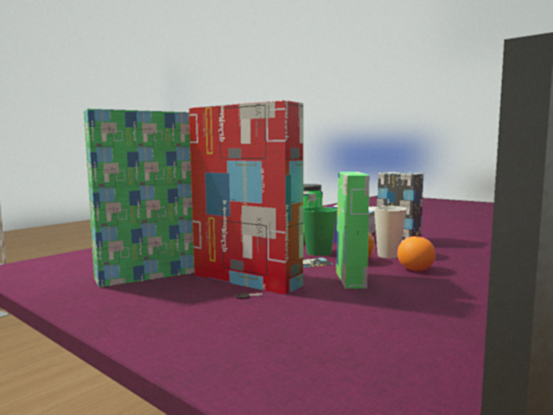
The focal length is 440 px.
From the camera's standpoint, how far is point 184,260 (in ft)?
2.67

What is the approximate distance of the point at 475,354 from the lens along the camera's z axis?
19.49 inches

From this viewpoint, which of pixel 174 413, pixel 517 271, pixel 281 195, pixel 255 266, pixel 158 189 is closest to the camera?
pixel 517 271

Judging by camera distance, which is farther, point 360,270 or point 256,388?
point 360,270

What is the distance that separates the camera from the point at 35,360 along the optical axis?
1.78 meters

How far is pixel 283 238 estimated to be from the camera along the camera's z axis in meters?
0.69

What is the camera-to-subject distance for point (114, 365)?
0.49m

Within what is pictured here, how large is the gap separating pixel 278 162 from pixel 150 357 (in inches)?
13.18

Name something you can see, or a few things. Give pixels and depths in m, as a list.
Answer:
- box [248, 194]: 0.717 m
- cup [319, 230]: 0.935 m

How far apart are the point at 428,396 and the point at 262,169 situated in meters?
0.41

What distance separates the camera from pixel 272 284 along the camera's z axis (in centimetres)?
71.1

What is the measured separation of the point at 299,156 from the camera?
704 millimetres

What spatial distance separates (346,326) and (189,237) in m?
0.36

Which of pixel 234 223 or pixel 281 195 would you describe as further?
pixel 234 223

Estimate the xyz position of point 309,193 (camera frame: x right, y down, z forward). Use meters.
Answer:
(0.087, -0.037, 1.144)

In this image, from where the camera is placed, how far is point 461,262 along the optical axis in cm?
89.0

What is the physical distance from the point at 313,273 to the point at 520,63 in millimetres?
652

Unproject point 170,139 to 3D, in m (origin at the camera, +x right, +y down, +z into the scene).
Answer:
(-0.189, -0.121, 0.775)
